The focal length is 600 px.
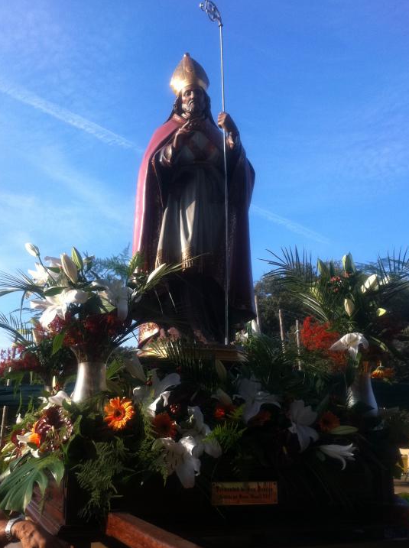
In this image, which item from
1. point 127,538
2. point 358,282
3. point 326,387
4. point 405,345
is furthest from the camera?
point 405,345

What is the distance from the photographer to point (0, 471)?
3.88m

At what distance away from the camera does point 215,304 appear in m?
5.63

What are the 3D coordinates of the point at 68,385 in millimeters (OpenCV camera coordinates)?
(-948, 777, 4196)

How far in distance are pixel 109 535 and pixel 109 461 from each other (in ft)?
1.07

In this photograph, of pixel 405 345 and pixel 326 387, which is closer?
pixel 326 387

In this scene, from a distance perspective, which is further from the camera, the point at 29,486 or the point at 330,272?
the point at 330,272

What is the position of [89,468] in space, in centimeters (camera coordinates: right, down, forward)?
(-55, 93, 290)

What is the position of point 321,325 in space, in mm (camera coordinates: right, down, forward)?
(923, 403, 4778)

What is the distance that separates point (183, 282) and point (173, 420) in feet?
8.01

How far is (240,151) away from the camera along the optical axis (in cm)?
576

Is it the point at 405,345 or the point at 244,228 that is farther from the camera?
the point at 405,345

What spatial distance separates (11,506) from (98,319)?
3.52 ft

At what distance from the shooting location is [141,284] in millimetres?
3847

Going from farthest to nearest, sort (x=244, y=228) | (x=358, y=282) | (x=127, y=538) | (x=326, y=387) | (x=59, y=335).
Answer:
(x=244, y=228) > (x=358, y=282) > (x=326, y=387) > (x=59, y=335) > (x=127, y=538)

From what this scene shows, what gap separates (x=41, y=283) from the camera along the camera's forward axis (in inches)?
149

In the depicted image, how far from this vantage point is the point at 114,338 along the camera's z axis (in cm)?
355

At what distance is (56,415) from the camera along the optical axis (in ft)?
10.4

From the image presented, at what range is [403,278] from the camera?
4.97 metres

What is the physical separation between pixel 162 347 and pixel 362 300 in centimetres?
173

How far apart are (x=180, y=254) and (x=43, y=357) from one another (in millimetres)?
1770

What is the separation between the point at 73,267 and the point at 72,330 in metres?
0.37

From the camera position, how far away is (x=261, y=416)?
129 inches
